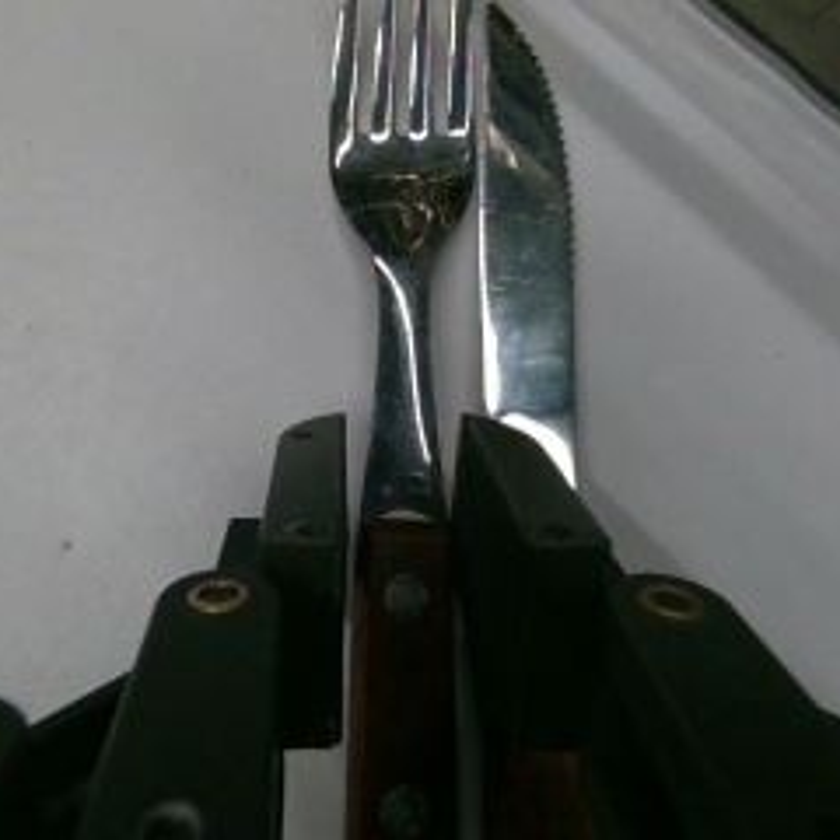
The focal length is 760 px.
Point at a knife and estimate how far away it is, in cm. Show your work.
Location: (526, 299)
Edges: (479, 247), (570, 246)
Span in the image = √((570 - 479)² + (247 - 246)²) = 91 px
Physical span ≈ 1.5 cm
Distance = focal length × physical span / span in the image = 760 × 1.5 / 91 = 12.5 cm
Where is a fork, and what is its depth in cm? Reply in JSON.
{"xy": [404, 194], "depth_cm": 12.4}
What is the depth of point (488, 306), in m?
0.12
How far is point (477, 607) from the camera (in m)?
0.08
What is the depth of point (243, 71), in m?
0.13
